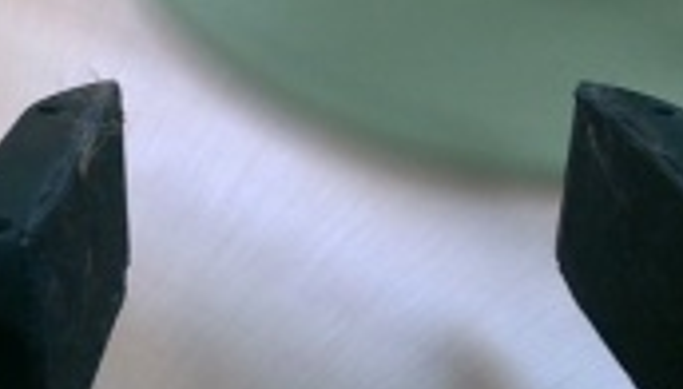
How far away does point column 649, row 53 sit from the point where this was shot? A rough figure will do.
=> 15cm
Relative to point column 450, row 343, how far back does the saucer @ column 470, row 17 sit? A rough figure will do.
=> 2cm
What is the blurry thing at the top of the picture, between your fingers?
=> A round-edged green object, perhaps a plate or bowl
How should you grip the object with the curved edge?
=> Gently, by its rim
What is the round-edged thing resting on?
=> A pale, whitish surface
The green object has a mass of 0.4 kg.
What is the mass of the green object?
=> 0.4 kg
